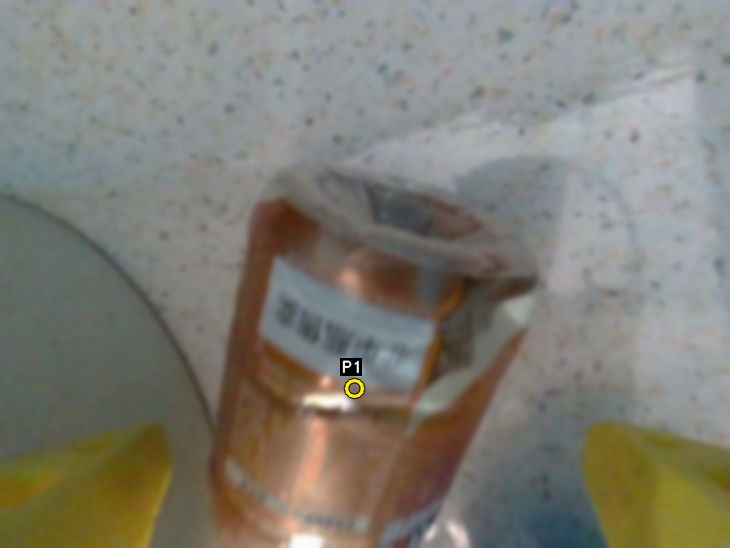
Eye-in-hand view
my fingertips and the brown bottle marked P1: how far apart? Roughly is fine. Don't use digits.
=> three centimetres
